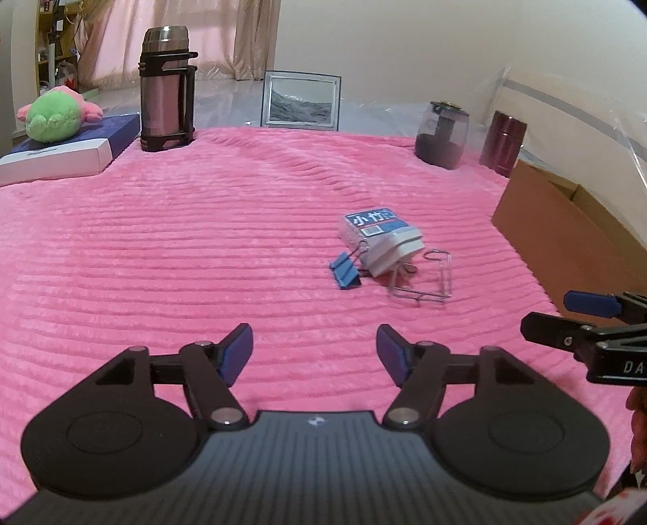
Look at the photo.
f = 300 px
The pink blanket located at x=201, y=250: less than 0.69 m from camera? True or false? True
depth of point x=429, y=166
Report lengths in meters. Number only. 0.640
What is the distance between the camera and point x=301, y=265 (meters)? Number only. 0.340
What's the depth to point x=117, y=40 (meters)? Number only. 1.299
